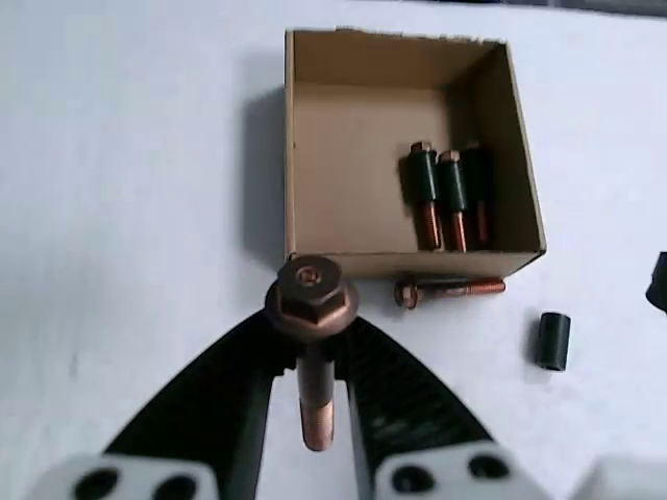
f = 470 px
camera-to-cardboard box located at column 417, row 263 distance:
0.294 meters
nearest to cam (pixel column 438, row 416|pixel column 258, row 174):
Pixel column 438, row 416
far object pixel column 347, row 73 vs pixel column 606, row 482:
Pixel column 347, row 73
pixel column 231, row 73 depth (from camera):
0.368 meters
